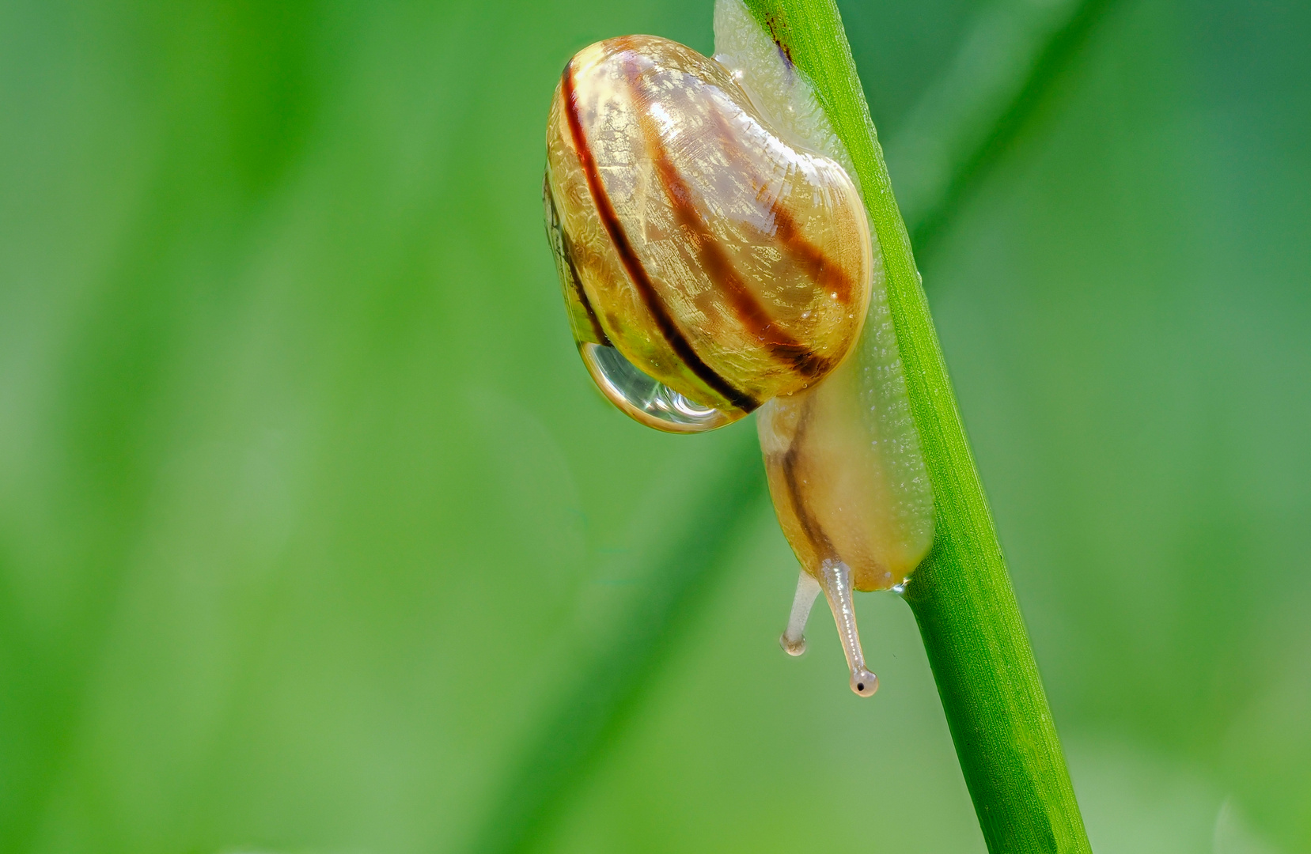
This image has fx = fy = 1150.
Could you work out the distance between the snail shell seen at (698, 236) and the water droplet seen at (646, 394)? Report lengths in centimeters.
0.6 cm
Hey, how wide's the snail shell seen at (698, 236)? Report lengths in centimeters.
1.1 cm
